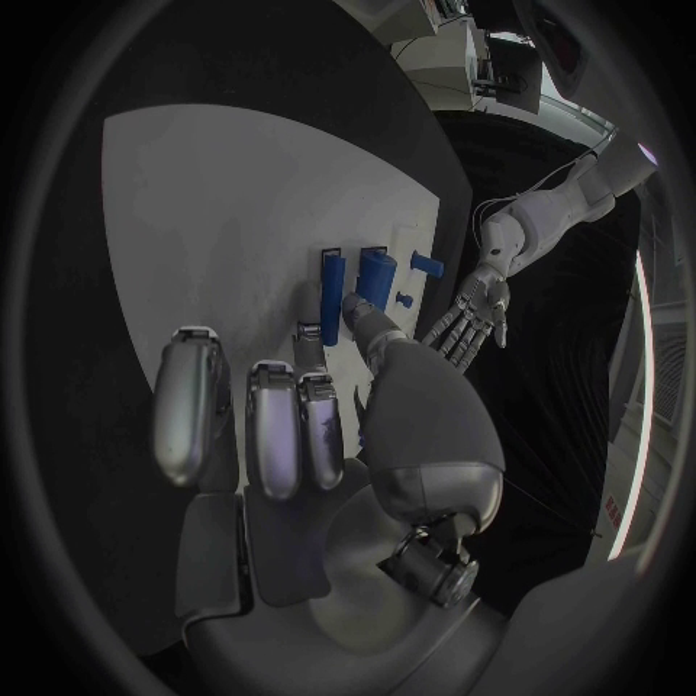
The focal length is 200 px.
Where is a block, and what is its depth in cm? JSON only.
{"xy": [377, 276], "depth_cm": 15.2}
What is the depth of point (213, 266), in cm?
9.1
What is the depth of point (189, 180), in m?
0.07
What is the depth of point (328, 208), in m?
0.14
